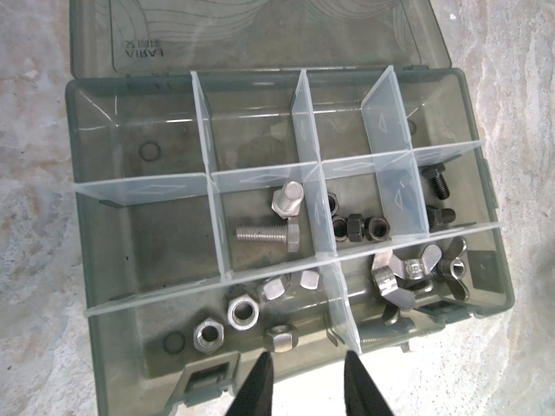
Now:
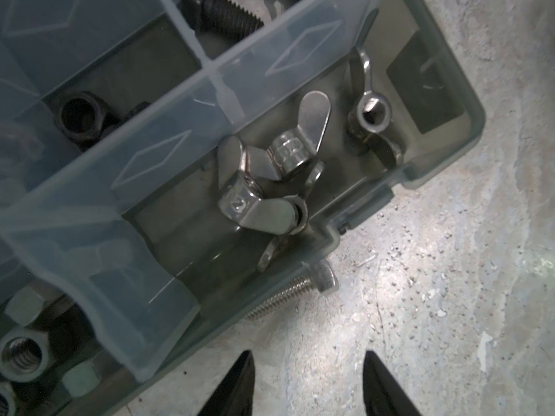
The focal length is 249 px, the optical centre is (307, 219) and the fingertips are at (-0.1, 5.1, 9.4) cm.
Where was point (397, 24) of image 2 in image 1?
[484, 240]
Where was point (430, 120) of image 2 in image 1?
[482, 285]
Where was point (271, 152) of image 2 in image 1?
[404, 263]
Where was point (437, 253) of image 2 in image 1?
[459, 355]
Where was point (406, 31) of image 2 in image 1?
[488, 246]
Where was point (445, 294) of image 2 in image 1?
[457, 382]
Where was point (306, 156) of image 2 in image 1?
[422, 275]
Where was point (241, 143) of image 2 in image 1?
[392, 252]
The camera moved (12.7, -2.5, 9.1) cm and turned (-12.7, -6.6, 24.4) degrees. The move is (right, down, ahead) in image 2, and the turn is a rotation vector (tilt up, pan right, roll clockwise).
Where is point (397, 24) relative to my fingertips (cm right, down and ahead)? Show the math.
Same point in image 1: (484, 240)
Lens distortion: small
With the camera's turn undone = (484, 240) rotated by (12.7, 6.6, -24.4) degrees = (519, 93)
Parallax in x = 519 - 397 = 122 px
Pixels from centre = 519 - 307 = 212 px
Depth = (focal length * move right - pixels from centre * move ahead) / parallax = (249 * 12.7 - 212 * 9.1) / 122 = (3162.3 - 1929.2) / 122 = 1233.1 / 122 = 10.1 cm
Right of the camera: about 3.7 cm
Down from the camera: about -7.5 cm
From the fingertips = (right, down, depth) - fingertips = (3.7, -7.5, 10.1) - (-0.1, 5.1, 9.4) = (3.8, -12.6, 0.7) cm
Between the fingers? no
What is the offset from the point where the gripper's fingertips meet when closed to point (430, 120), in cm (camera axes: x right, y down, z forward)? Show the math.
Same point in image 1: (482, 285)
Lens distortion: small
With the camera's turn undone = (482, 285) rotated by (12.7, 6.6, -24.4) degrees = (529, 142)
Parallax in x = 529 - 430 = 99 px
Pixels from centre = 529 - 307 = 222 px
Depth = (focal length * move right - pixels from centre * move ahead) / parallax = (249 * 12.7 - 222 * 9.1) / 99 = (3162.3 - 2020.2) / 99 = 1142.1 / 99 = 11.5 cm
Right of the camera: about 5.7 cm
Down from the camera: about -4.3 cm
From the fingertips = (right, down, depth) - fingertips = (5.7, -4.3, 11.5) - (-0.1, 5.1, 9.4) = (5.8, -9.4, 2.1) cm
Between the fingers? no
